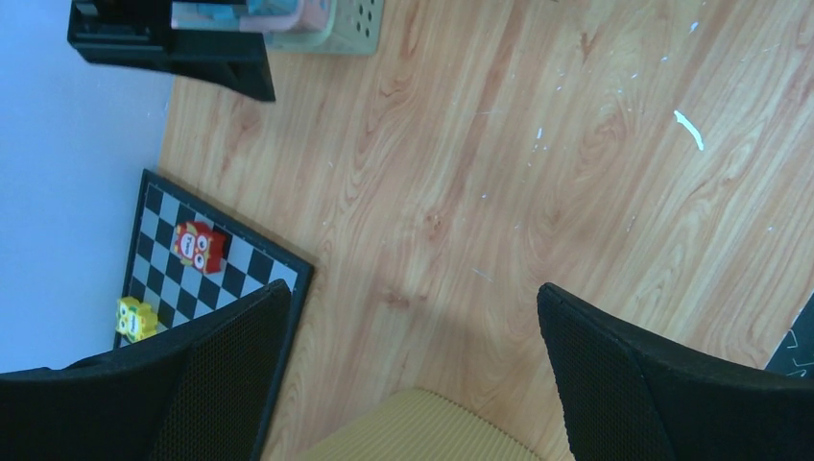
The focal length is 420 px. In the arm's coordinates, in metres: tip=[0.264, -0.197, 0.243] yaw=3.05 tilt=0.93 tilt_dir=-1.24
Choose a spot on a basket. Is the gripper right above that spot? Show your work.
Basket: pixel (348, 37)
Going straight down, the gripper lands at: (545, 246)
Gap right in the image ≈ -0.162 m
Gap up in the image ≈ 0.180 m
Image right, in the arm's axes = (cos(yaw), sin(yaw)) = (cos(3.05), sin(3.05)) = (-0.996, 0.091)
Image up, in the arm's axes = (-sin(yaw), cos(yaw)) = (-0.091, -0.996)
Move = gap right · image right + gap up · image up = -0.162 · (-0.996, 0.091) + 0.180 · (-0.091, -0.996) = (0.145, -0.194) m
New position = tip + move = (0.264, -0.197) + (0.145, -0.194) = (0.409, -0.391) m
Distance to move = √(0.145² + (-0.194)²) = 0.242 m
Lined up (within 0.02 m)? 0.242 ≥ 0.02, so no
